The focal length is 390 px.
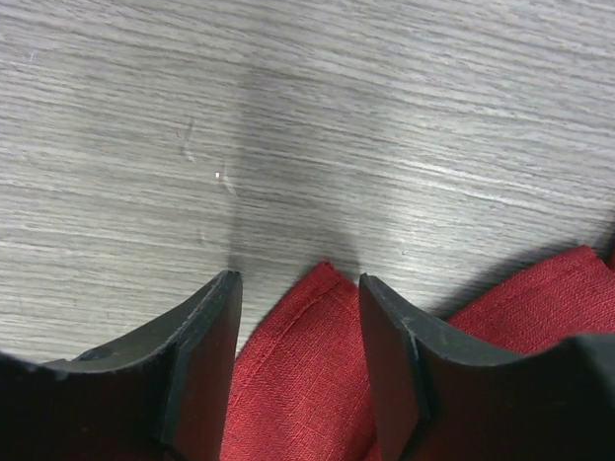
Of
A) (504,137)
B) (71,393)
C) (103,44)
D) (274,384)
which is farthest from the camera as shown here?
(274,384)

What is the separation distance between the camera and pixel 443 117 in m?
0.139

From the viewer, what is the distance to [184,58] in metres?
0.124

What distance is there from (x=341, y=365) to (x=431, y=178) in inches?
3.41

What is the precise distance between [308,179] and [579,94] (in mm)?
105

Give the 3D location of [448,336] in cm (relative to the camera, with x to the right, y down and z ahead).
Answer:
(3.1, 2.3, 8.5)

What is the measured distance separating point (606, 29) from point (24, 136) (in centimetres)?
20.2

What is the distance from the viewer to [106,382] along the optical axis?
1.87 inches

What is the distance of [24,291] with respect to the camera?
143 mm

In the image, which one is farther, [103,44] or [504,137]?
[504,137]

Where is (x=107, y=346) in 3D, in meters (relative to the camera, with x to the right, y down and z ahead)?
(-0.041, 0.024, 0.078)

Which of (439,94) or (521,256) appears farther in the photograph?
(521,256)

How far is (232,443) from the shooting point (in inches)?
6.82

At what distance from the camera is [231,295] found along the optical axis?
126 mm

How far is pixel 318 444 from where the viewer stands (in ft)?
0.569

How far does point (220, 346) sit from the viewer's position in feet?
0.363

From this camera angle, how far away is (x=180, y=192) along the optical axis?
13.8cm

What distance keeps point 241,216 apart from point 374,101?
2.47 inches

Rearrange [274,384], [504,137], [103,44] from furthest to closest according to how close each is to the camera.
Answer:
[274,384] → [504,137] → [103,44]

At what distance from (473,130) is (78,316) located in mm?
166

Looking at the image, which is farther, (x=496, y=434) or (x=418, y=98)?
(x=418, y=98)

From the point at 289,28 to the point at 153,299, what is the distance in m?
0.110

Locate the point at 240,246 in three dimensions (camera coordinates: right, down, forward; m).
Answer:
(-0.025, 0.006, 0.147)
